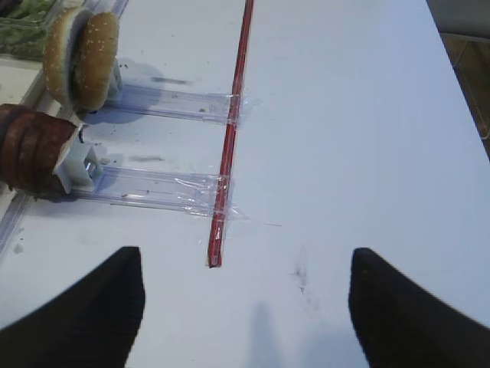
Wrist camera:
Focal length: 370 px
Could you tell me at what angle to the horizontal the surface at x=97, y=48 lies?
38 deg
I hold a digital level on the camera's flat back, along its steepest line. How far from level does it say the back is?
34 deg
